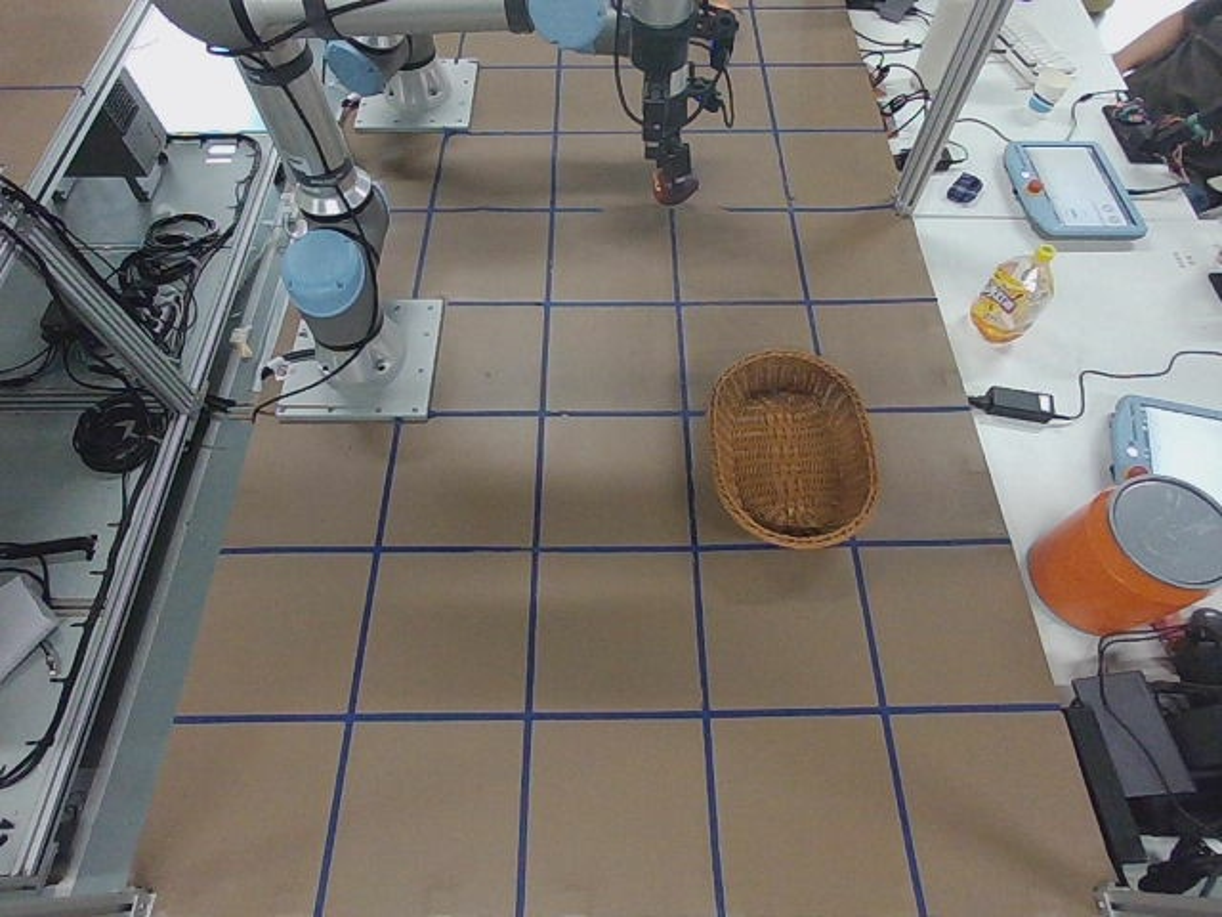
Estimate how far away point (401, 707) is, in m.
0.954
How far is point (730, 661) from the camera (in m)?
0.980
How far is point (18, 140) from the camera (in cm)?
150.0
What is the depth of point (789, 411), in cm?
116.1
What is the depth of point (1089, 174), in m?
1.542
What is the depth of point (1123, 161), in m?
1.597
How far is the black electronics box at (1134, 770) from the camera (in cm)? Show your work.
Edges: (1081, 784), (1187, 756)
True size: about 13.4 cm
Apparent size = sqrt((1187 - 1081)^2 + (784 - 756)^2) = 110 px
Focal length: about 700 px
Depth = focal length * true size / apparent size = 700 * 13.4 / 110 = 85.3 cm
